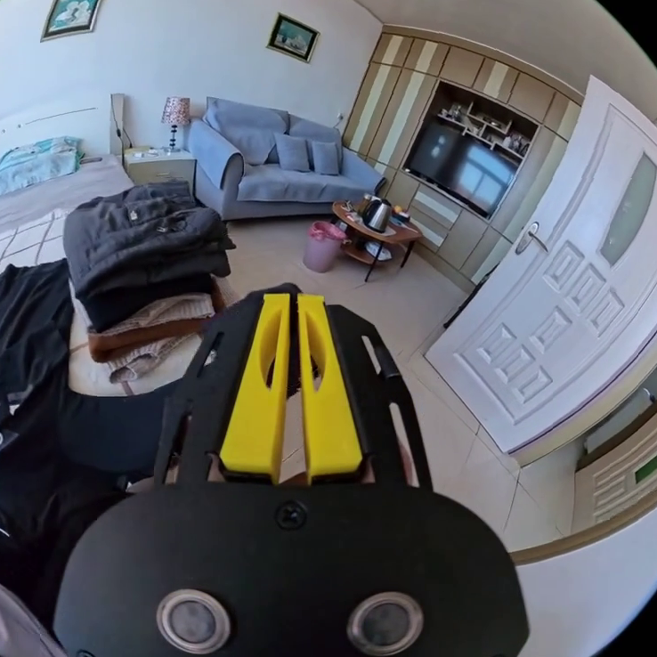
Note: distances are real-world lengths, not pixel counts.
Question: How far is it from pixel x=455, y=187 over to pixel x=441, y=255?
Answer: Approximately 3.7ft.

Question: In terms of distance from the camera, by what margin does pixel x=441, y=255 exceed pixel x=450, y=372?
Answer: Something like 5.8ft.

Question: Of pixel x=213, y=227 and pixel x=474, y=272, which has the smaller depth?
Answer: That's pixel x=213, y=227.

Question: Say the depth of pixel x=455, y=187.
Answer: About 10.9ft from the camera.

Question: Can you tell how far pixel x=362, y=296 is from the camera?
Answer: The depth is 8.1ft.

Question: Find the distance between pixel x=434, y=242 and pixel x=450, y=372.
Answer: Approximately 8.5ft.

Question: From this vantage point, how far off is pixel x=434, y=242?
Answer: It's 12.5ft away.

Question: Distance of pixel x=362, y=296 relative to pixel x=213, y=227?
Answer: Approximately 6.7ft.

